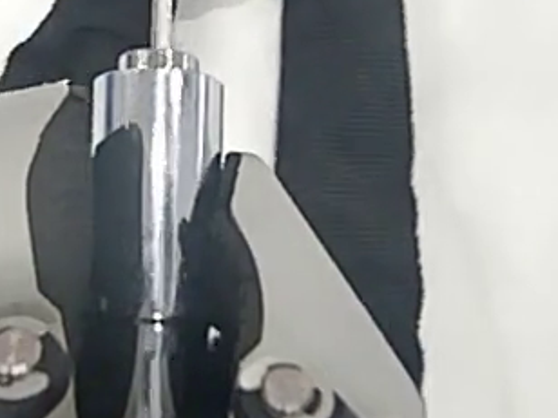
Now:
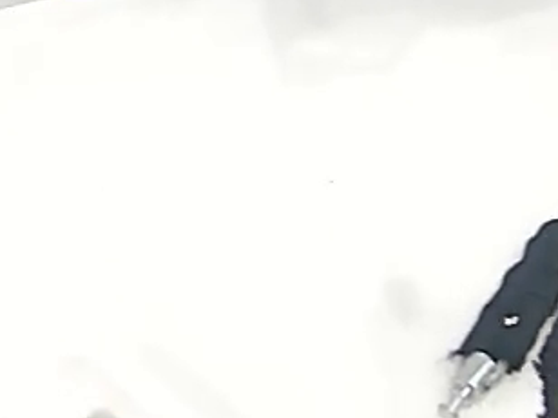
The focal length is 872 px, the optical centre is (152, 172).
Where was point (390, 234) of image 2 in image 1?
out of view
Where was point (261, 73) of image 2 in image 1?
out of view
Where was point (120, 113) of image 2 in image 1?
out of view
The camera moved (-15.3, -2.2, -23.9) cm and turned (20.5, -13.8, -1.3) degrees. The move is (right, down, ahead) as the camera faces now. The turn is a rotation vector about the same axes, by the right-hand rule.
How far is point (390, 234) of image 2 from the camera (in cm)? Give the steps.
Match in image 1: out of view, so can't triangulate
Depth ≈ 49.6 cm
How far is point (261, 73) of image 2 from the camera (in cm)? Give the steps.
Match in image 1: out of view, so can't triangulate
Depth ≈ 59.4 cm
